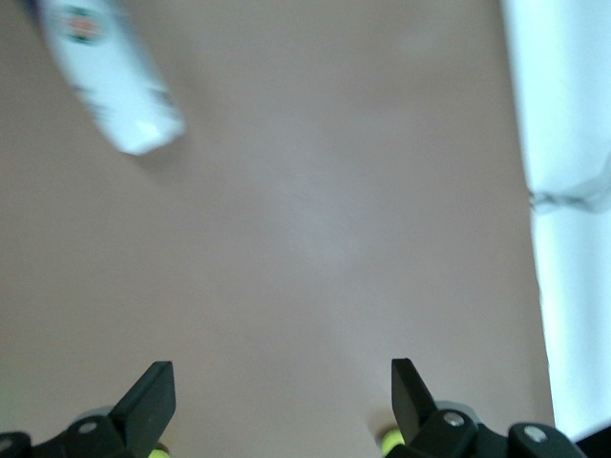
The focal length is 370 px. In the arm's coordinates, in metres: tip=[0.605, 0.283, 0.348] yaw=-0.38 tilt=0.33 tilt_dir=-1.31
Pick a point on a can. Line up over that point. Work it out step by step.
Can: pixel (111, 75)
Spot straight below the gripper: (241, 179)
Gap right in the image ≈ -0.118 m
Gap up in the image ≈ 0.125 m
Image right, in the arm's axes = (cos(yaw), sin(yaw)) = (cos(-0.38), sin(-0.38)) = (0.929, -0.371)
Image up, in the arm's axes = (-sin(yaw), cos(yaw)) = (0.371, 0.929)
Move = gap right * image right + gap up * image up = -0.118 * (0.929, -0.371) + 0.125 * (0.371, 0.929) = (-0.063, 0.160) m
Goal = tip + move = (0.605, 0.283) + (-0.063, 0.160) = (0.542, 0.443) m
Distance to move = sqrt((-0.063)^2 + 0.160^2) = 0.172 m
Lined up to begin with (within 0.02 m)? 0.172 >= 0.02, so no
